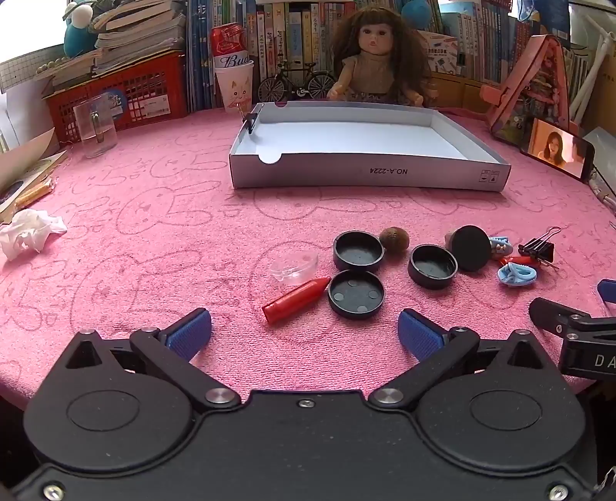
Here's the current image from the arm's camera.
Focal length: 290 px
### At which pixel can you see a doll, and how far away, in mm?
379,62, 449 mm

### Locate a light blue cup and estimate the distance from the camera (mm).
I'd need a view that shows the light blue cup, and this one doesn't.

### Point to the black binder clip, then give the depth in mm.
537,247, 177 mm

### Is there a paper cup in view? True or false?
True

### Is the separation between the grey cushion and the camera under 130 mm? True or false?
No grey cushion in view, so I can't say.

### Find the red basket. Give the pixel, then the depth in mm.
119,98, 476 mm

